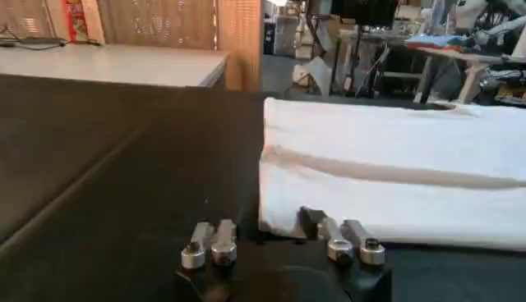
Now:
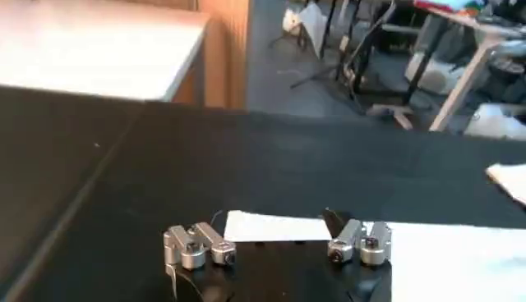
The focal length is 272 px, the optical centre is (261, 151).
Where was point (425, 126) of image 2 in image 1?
hidden
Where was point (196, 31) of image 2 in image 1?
[218, 59]
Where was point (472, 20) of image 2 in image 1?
[456, 52]
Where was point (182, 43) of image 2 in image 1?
[209, 64]
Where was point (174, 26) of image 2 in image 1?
[202, 57]
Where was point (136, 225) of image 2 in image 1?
[186, 130]
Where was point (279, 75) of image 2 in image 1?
hidden
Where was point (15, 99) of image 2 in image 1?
[98, 86]
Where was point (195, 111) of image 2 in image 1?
[221, 90]
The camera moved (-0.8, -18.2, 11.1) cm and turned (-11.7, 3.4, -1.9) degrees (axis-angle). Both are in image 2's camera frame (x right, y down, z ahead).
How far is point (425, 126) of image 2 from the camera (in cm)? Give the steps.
In image 1: hidden, so can't triangulate
Depth ≈ 208.5 cm
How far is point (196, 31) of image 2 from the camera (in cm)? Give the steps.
In image 1: (218, 59)
Lens distortion: small
Without the rotation = (218, 59) rotated by (11.7, -3.4, 1.9) degrees = (200, -12)
Parallax in y = -12 - 31 = -43 px
Pixels from centre = -12 - 151 = -163 px
Depth = (focal length * move down - pixels from centre * move ahead) / parallax = (272 * (-18.2) - (-163) * 11.1) / (-43) = (-4950.4 - (-1809.3)) / (-43) = -3141.1 / (-43) = 73.0 cm
